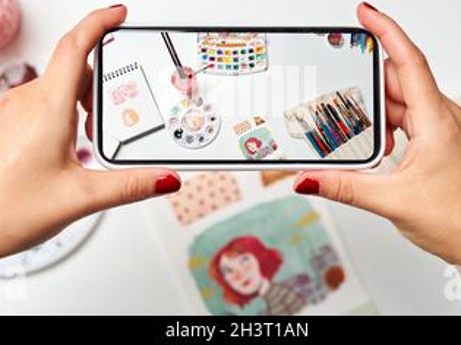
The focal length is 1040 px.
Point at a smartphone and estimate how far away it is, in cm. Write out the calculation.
Pixel: (237, 97)
Endpoints: (94, 97), (384, 100)
Span in the image = √((384 − 94)² + (100 − 97)²) = 290 px
True span ≈ 15.0 cm
Depth = focal length × true span / span in the image = 1040 × 15.0 / 290 = 53.8 cm
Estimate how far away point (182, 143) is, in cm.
53.5
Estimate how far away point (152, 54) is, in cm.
53.8
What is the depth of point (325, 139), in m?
0.54
